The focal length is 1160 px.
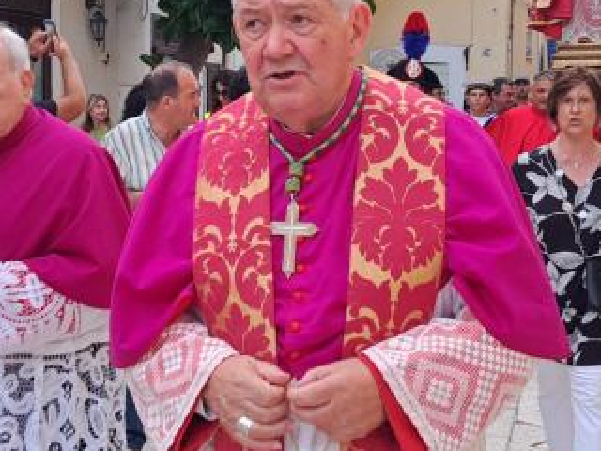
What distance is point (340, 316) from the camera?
2.08m

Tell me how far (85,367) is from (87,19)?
401 inches

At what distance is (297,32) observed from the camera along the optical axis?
6.67 ft

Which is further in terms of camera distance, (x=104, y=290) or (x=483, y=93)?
(x=483, y=93)

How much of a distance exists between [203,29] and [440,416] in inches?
369

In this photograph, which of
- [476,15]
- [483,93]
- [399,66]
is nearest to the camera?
[399,66]

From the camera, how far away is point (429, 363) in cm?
201

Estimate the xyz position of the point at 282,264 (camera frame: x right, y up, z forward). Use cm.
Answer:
(-3, -7, 214)

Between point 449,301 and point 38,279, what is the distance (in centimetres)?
108

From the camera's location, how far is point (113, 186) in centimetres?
297

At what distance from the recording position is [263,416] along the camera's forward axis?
2.00m

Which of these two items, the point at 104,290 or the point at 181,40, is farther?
the point at 181,40

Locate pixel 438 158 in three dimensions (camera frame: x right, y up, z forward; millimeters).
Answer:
(255, 124, 2129)

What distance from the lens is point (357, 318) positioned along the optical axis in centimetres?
205

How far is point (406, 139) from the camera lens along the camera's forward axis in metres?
2.14

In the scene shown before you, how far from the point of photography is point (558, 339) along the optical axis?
6.82ft

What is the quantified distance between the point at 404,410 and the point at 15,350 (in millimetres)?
1157

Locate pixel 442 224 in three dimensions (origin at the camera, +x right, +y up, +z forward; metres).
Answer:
(0.26, 0.00, 2.09)

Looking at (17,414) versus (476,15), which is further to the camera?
(476,15)

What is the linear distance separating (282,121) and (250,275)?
0.95 feet

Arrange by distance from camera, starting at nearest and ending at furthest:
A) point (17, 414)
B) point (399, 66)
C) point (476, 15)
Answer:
point (17, 414) → point (399, 66) → point (476, 15)

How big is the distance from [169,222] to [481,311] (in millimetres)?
626

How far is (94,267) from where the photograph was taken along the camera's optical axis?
9.28 feet
